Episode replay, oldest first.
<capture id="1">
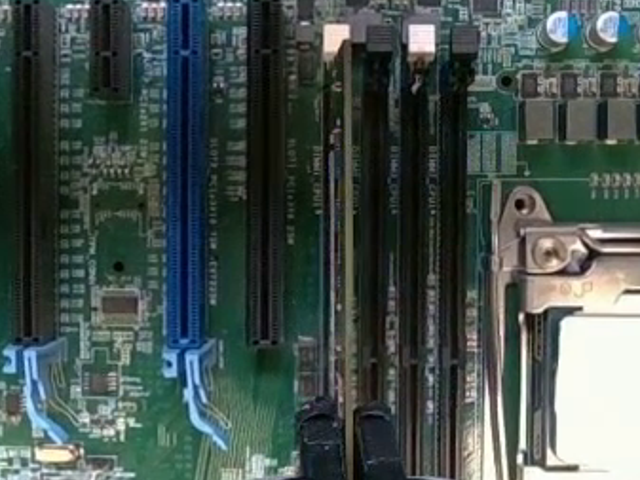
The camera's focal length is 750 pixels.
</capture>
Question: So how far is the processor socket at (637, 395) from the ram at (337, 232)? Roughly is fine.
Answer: 9 centimeters.

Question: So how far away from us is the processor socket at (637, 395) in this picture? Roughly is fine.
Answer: 19 centimeters.

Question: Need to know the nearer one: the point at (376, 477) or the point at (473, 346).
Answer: The point at (376, 477).

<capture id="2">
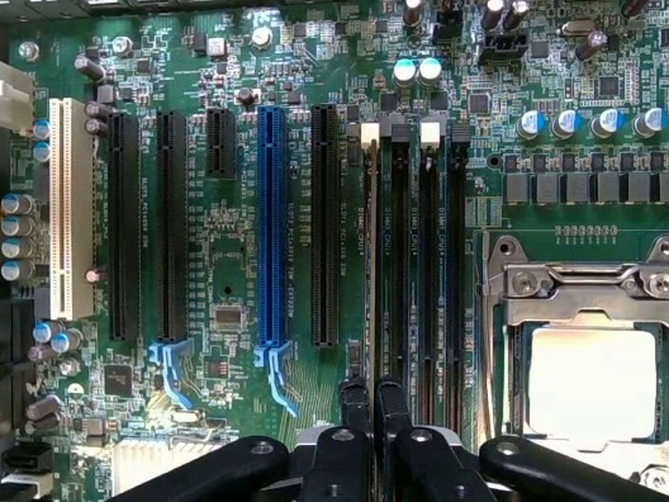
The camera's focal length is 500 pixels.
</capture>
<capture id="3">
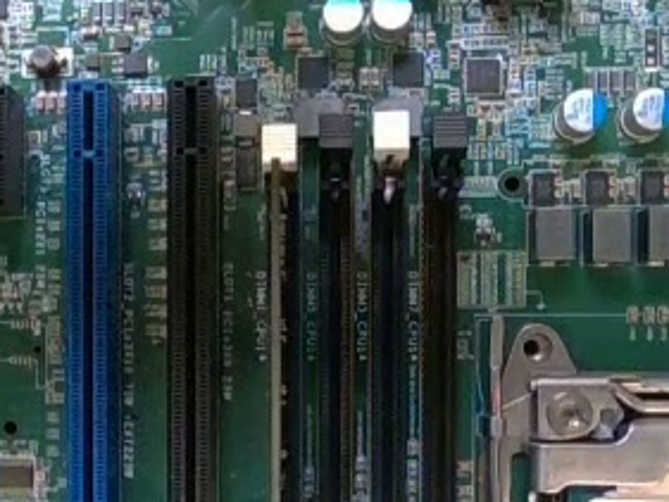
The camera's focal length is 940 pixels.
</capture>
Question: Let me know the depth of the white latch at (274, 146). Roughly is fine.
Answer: 18 centimeters.

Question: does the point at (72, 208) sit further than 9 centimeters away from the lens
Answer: Yep.

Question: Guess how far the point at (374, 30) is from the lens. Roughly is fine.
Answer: 19 centimeters.

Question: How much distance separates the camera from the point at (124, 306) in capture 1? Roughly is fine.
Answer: 20 centimeters.

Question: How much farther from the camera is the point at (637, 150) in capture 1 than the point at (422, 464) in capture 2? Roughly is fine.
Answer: 11 centimeters.

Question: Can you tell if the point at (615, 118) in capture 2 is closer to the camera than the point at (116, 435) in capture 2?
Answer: Yep.

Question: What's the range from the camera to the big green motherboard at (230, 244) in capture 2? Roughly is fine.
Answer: 20 centimeters.

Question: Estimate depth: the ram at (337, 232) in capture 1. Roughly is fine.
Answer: 20 centimeters.

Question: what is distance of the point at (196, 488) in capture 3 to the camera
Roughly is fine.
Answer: 18 centimeters.

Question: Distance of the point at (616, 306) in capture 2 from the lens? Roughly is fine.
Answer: 18 centimeters.

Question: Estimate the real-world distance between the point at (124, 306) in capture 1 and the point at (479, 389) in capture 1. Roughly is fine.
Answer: 10 centimeters.

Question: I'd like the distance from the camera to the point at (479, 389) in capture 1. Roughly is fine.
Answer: 20 centimeters.

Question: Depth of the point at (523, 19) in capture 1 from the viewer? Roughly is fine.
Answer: 20 centimeters.

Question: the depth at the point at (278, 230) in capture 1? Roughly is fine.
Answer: 19 centimeters.

